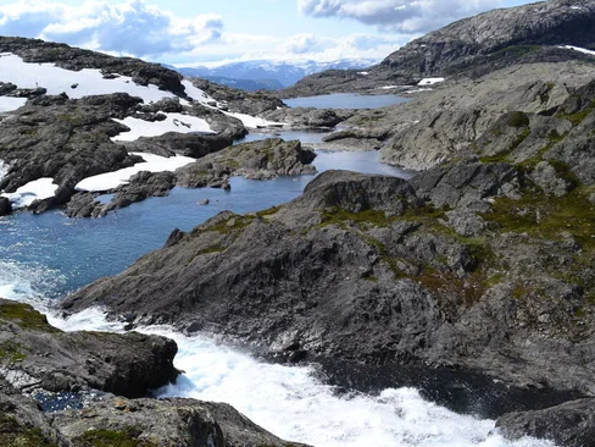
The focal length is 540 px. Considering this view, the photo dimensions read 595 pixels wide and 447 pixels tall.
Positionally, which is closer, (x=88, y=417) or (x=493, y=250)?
(x=88, y=417)

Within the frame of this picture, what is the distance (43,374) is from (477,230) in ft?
145

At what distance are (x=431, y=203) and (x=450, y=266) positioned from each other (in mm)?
14360

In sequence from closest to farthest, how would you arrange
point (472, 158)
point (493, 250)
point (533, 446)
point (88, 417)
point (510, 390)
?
point (88, 417)
point (533, 446)
point (510, 390)
point (493, 250)
point (472, 158)

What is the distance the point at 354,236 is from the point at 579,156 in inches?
1155

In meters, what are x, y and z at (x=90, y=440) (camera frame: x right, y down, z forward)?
(-7.25, 7.59, 18.96)

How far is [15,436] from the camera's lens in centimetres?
1599

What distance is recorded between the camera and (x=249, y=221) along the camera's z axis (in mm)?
67348

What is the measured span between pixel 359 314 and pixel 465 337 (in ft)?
31.7

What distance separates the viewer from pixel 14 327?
40609mm

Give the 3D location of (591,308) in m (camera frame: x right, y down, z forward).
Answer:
(25.22, 7.26, 47.58)

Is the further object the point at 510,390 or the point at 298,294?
the point at 298,294

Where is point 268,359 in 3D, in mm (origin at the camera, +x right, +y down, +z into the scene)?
(-2634, 12436, 49894)

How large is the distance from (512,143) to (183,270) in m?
50.1

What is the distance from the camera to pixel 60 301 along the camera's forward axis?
211 ft

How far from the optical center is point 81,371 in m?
36.8

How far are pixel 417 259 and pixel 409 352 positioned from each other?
38.1 ft

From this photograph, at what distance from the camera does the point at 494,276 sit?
2093 inches

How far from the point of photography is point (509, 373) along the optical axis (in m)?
44.5

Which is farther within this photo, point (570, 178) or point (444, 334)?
point (570, 178)

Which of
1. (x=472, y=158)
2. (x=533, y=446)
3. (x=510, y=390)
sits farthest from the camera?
(x=472, y=158)

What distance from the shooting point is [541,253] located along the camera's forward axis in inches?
2089

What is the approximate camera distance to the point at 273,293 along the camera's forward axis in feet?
185
